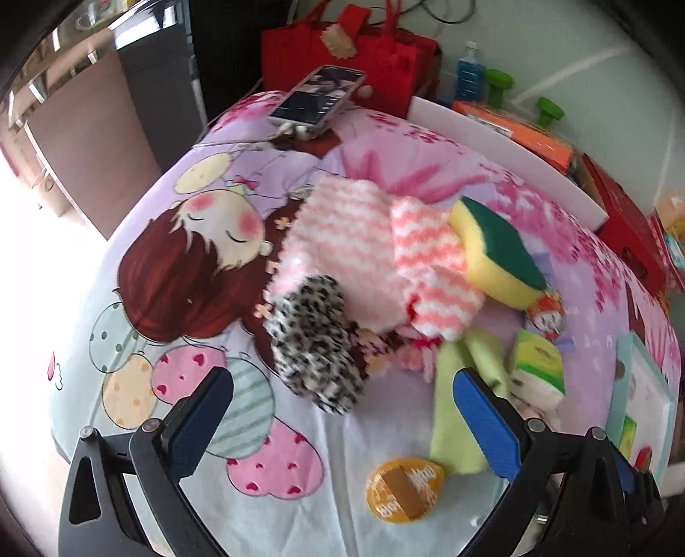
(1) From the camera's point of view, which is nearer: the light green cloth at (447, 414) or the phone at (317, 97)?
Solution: the light green cloth
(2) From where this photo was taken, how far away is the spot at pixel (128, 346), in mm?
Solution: 155 mm
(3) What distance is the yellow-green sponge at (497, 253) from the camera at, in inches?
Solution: 6.0 in
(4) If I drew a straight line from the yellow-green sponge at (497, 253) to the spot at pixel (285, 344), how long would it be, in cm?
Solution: 14.8 cm
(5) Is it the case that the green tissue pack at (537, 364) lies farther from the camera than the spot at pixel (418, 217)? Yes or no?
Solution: no
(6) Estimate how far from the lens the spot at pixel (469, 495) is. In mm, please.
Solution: 137 mm
